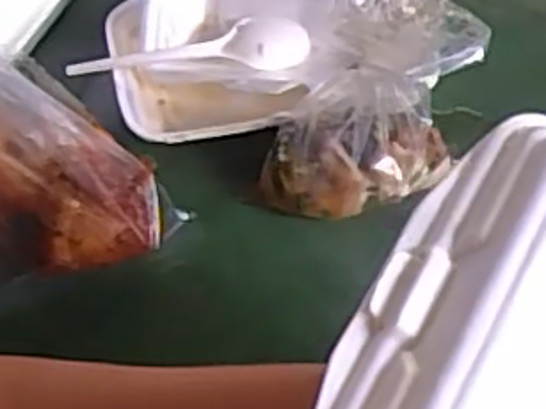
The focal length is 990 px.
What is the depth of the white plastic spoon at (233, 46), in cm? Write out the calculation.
Edge pixels: (67, 65), (307, 59)
Actual size parallel to the image plane ≈ 14.3 cm
Size in pixels = √((307 − 67)² + (65 − 59)²) = 240 px
Depth = focal length × actual size / size in pixels = 990 × 14.3 / 240 = 59.0 cm
